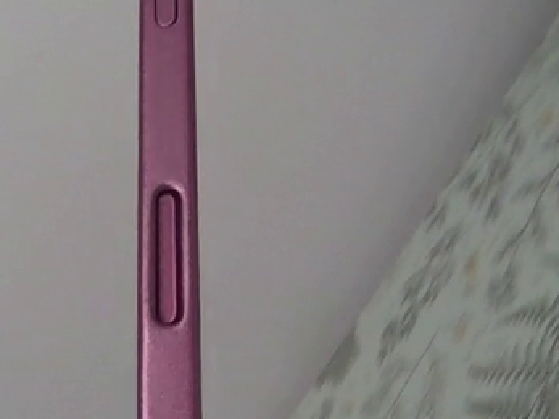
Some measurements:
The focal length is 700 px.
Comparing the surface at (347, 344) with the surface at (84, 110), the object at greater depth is the surface at (347, 344).
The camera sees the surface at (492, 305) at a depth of 41.8 centimetres.
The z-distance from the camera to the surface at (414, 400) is 43.9 centimetres.
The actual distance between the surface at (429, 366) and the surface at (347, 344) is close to 9.6 centimetres.
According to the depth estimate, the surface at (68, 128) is 43.3 centimetres from the camera.
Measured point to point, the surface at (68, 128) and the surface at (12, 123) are 3.6 centimetres apart.
